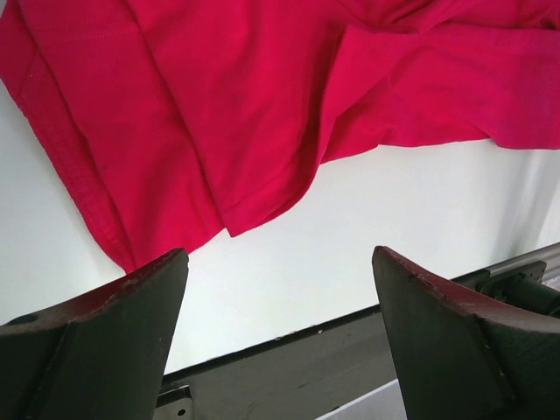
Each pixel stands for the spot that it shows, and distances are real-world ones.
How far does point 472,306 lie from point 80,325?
0.089 m

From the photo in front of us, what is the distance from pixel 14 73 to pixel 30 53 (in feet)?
0.040

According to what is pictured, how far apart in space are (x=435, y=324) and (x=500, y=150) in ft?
1.317

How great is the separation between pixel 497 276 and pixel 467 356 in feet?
1.699

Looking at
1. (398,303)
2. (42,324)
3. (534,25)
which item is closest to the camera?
(42,324)

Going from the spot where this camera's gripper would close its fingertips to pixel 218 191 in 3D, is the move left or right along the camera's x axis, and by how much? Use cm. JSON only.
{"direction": "left", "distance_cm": 4.0}

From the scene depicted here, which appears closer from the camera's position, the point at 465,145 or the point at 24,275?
the point at 24,275

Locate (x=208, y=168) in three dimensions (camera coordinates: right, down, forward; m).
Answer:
(-0.046, -0.028, 0.213)

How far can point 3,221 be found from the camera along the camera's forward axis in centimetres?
18.3

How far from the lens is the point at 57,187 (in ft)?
0.627

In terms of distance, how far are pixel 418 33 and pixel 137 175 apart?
0.215 metres

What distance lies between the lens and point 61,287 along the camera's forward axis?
20.7 centimetres

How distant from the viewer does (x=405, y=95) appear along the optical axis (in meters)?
0.289

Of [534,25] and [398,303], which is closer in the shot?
[398,303]

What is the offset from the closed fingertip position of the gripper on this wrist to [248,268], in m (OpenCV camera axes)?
(-0.026, 0.027, 0.126)

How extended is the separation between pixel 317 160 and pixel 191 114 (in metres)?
0.086

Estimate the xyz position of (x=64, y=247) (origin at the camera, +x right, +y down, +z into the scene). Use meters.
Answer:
(-0.130, 0.020, 0.201)

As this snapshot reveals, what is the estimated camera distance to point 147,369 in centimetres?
10.5

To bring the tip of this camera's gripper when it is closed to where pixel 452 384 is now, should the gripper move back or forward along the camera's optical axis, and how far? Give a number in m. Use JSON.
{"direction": "back", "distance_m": 0.069}

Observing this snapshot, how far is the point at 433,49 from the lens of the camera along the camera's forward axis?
0.286 meters

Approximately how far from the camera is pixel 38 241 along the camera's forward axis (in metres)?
0.194

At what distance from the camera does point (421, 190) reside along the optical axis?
0.356 m

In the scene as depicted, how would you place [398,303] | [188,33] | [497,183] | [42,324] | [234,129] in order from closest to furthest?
[42,324] < [398,303] < [188,33] < [234,129] < [497,183]

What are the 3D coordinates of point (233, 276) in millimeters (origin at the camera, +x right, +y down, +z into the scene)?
(-39, 51, 271)

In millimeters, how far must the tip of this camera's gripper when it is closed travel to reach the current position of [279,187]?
95

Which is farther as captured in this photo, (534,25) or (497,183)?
(497,183)

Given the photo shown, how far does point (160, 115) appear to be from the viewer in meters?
0.196
